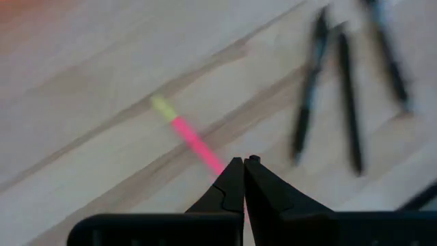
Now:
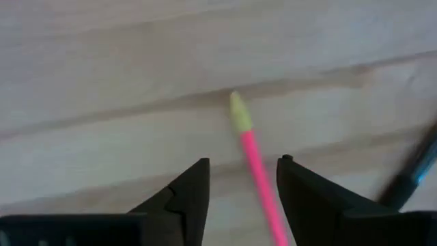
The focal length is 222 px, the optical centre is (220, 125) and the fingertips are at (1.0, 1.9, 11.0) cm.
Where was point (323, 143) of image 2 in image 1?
[238, 104]
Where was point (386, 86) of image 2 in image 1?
[263, 48]
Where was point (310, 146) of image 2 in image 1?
[229, 110]
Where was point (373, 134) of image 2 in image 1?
[271, 85]
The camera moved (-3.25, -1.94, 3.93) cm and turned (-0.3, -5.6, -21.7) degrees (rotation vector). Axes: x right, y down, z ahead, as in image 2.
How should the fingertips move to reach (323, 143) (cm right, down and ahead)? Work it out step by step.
In image 1: (238, 104)
Lens distortion: small
Without the rotation = (238, 104) rotated by (0.3, 5.6, 21.7) degrees = (266, 115)
Disparity in x = 266 - 323 = -57 px
Pixels from centre = 266 - 220 = 46 px
Depth = (focal length * move right - pixels from centre * move ahead) / disparity = (222 * (-3.25) - 46 * 3.93) / (-57) = (-721.5 - 180.78) / (-57) = -902.28 / (-57) = 15.8 cm
Right of the camera = (x - centre x) * depth / focal length = (323 - 220) * 15.8 / 222 = 7.3 cm
Down from the camera = (y - centre y) * depth / focal length = (143 - 125) * 15.8 / 222 = 1.3 cm
Offset = (right, down, depth) - fingertips = (7.3, 1.3, 15.8) - (1.0, 1.9, 11.0) = (6.3, -0.6, 4.8) cm
Between the fingers? no
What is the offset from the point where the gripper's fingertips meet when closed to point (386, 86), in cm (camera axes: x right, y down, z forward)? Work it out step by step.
In image 1: (263, 48)
Lens distortion: small
Without the rotation = (263, 48) rotated by (0.3, 5.6, 21.7) degrees = (312, 71)
Disparity in x = 312 - 386 = -74 px
Pixels from centre = 312 - 220 = 92 px
Depth = (focal length * move right - pixels from centre * move ahead) / disparity = (222 * (-3.25) - 92 * 3.93) / (-74) = (-721.5 - 361.56) / (-74) = -1083.06 / (-74) = 14.6 cm
Right of the camera ~ 11.1 cm
Down from the camera ~ -2.6 cm
Offset = (right, down, depth) - fingertips = (11.1, -2.6, 14.6) - (1.0, 1.9, 11.0) = (10.1, -4.5, 3.6) cm
Between the fingers? no
